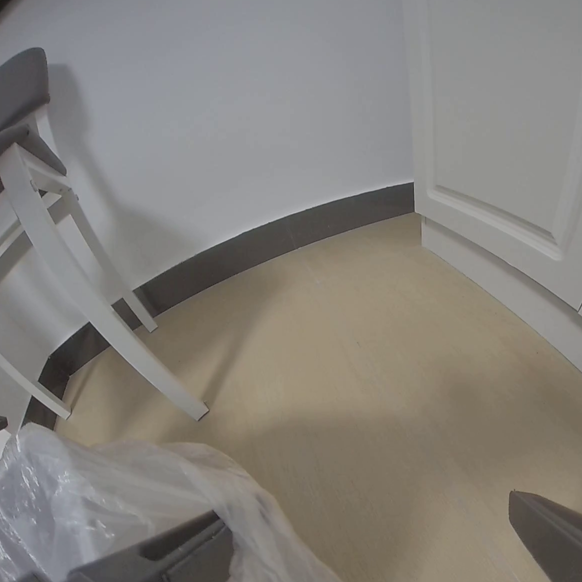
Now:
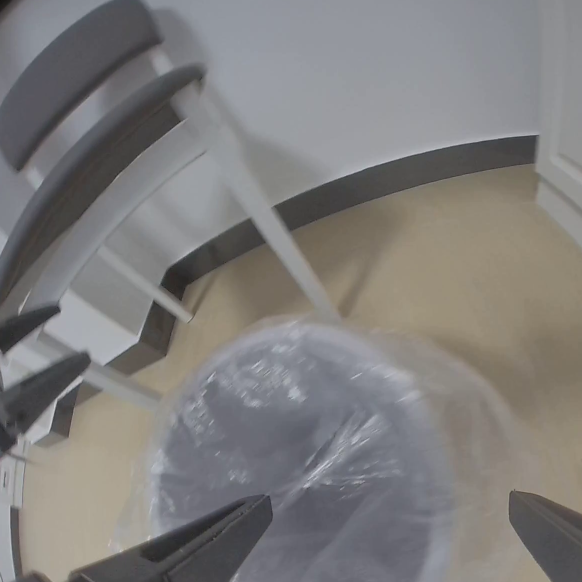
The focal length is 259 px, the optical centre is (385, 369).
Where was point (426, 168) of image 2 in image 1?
[306, 228]
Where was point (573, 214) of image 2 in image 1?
[459, 248]
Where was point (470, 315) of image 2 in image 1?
[353, 382]
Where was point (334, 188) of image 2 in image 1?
[210, 258]
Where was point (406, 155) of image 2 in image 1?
[283, 216]
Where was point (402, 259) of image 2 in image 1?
[276, 327]
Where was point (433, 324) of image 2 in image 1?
[309, 400]
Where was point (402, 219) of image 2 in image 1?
[279, 284]
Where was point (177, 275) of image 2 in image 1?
[60, 364]
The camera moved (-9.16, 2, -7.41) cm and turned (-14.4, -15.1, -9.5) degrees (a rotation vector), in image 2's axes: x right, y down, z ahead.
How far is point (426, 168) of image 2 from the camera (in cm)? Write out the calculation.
Same point in image 1: (306, 228)
Lens distortion: too large to triangulate
Depth ≈ 60.3 cm
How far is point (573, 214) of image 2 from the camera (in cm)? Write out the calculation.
Same point in image 1: (459, 248)
Lens distortion: too large to triangulate
Depth ≈ 41.3 cm
